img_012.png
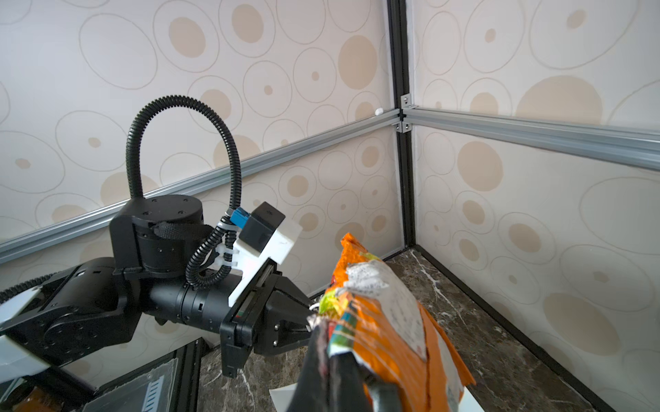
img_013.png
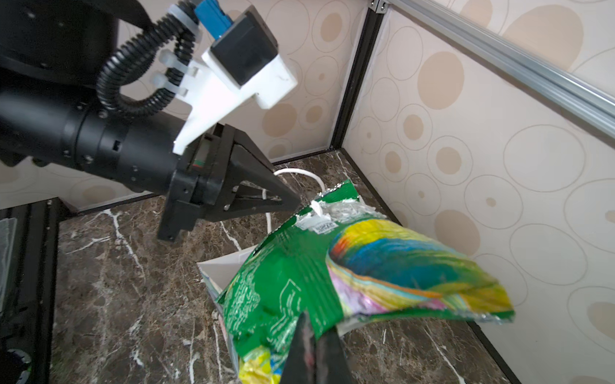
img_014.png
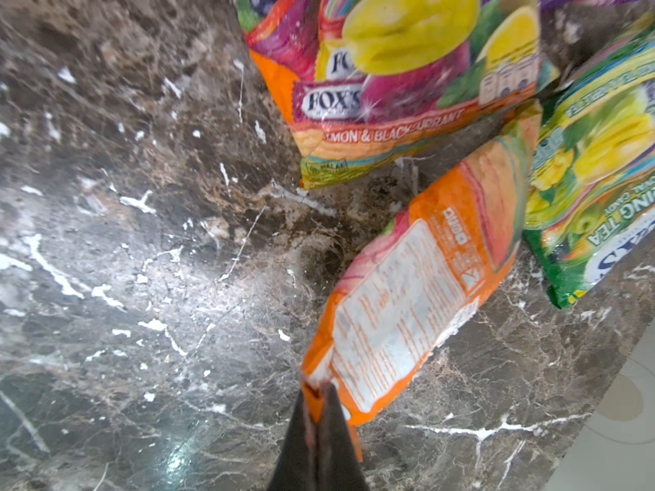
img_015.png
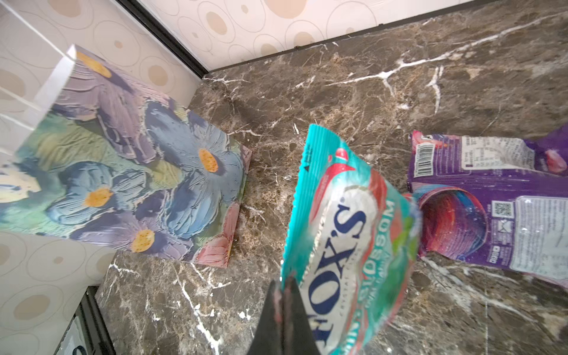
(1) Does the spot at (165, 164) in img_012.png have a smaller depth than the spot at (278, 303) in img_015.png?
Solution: No.
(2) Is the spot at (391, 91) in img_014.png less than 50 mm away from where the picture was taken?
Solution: No.
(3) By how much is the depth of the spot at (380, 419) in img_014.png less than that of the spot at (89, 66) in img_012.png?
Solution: 163 mm.
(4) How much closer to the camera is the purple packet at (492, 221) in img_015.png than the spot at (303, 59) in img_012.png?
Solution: 345 mm.
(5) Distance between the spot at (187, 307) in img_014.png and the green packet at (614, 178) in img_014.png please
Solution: 288 mm.
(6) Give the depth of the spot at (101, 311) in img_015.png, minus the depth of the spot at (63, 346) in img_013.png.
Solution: 95 mm.
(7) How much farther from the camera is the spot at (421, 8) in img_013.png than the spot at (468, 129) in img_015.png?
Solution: 233 mm.
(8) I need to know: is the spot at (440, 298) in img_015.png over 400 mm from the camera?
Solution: No.
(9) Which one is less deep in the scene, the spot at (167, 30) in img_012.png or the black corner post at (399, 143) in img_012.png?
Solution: The spot at (167, 30) in img_012.png.
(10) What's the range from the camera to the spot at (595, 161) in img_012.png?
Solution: 321 mm.
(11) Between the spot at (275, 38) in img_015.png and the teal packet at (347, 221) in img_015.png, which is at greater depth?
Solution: The spot at (275, 38) in img_015.png.
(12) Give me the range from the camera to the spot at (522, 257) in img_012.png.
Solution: 475 mm.
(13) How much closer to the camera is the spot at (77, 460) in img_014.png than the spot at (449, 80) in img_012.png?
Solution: 328 mm.
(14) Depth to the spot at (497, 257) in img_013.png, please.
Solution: 487 mm.
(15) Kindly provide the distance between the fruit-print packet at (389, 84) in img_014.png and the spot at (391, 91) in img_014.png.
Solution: 3 mm.
